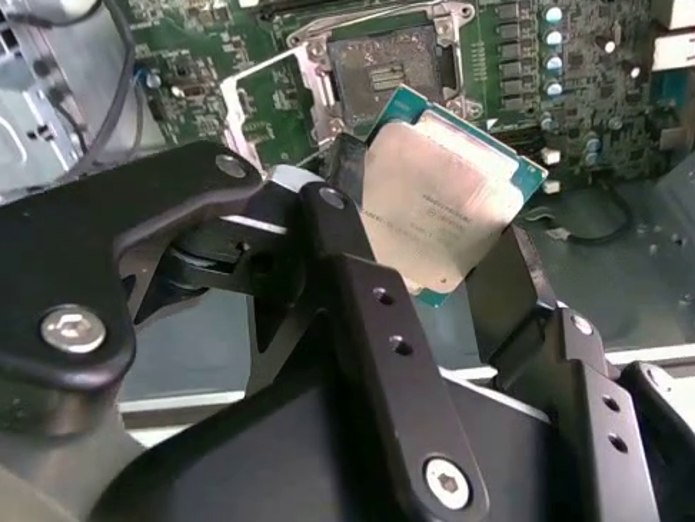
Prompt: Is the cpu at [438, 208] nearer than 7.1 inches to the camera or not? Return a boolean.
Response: True

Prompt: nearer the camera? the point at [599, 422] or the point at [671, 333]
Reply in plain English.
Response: That's the point at [599, 422].

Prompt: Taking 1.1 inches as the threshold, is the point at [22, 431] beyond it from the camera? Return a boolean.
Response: True

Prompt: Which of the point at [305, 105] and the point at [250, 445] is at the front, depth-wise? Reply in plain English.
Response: the point at [250, 445]

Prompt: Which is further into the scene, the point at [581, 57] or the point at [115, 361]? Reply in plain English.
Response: That would be the point at [581, 57].

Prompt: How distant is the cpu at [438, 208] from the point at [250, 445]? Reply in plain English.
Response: roughly 3.6 inches

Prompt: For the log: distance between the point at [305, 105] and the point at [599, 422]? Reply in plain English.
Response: ~11.1 inches

